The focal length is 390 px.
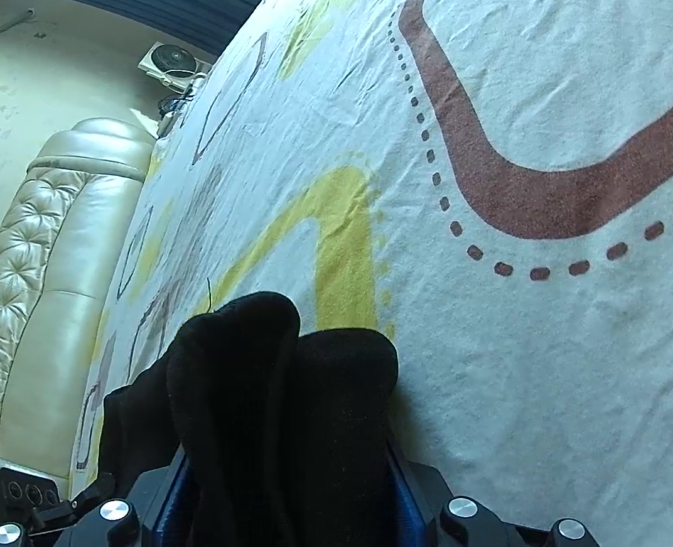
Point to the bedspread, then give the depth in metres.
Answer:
(569, 357), 0.079 metres

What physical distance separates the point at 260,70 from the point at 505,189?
483 millimetres

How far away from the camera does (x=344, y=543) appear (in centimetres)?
7.8

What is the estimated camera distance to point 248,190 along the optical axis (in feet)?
1.013

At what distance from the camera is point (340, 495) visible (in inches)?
3.31

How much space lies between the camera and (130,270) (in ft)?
2.981

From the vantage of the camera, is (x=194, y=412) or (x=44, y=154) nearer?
(x=194, y=412)

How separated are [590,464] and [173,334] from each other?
1.182ft

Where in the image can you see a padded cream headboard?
(34, 293)

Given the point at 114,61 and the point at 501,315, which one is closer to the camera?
the point at 501,315

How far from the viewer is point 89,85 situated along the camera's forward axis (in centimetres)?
192.6

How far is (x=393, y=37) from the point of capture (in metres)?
0.207

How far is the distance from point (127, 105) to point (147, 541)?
263.1 centimetres

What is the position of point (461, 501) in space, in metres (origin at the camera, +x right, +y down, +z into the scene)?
(0.029, 0.049, 0.071)

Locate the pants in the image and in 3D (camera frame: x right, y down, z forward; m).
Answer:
[279,420], at (-0.015, 0.039, 0.096)

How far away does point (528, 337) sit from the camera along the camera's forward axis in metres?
0.090

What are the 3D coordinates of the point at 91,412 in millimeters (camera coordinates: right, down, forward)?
(-605, 327, 764)

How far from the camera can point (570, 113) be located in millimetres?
99

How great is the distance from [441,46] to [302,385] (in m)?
0.173

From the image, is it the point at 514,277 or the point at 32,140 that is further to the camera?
the point at 32,140
